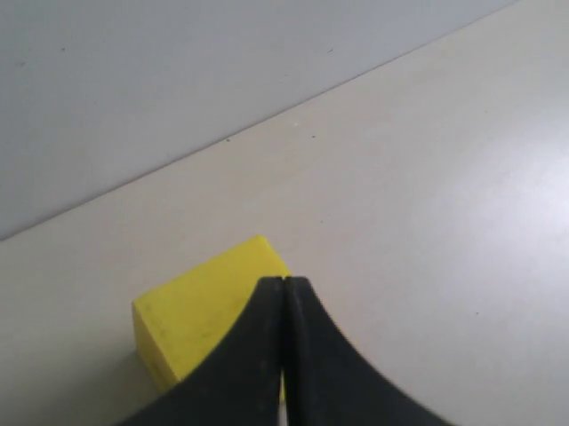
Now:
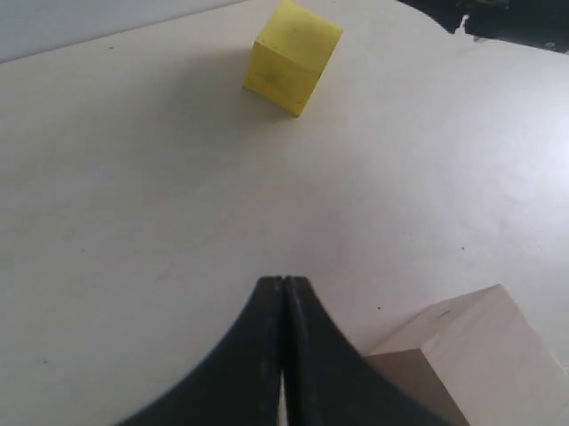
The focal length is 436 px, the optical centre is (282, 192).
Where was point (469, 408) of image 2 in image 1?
out of view
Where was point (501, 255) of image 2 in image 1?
out of view
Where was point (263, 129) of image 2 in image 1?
hidden
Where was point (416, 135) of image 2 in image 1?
[497, 335]
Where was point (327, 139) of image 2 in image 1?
hidden
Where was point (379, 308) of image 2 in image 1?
out of view
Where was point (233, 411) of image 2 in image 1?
on the gripper
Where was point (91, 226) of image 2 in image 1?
out of view
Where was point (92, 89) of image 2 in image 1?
out of view
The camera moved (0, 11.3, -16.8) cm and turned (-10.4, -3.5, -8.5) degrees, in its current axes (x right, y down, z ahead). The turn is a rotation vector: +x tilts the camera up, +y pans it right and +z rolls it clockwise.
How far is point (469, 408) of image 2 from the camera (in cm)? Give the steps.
Match in image 1: out of view, so can't triangulate
Estimated depth ≈ 25.6 cm
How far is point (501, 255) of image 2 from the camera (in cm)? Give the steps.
Match in image 1: out of view, so can't triangulate
Estimated depth ≈ 40.2 cm
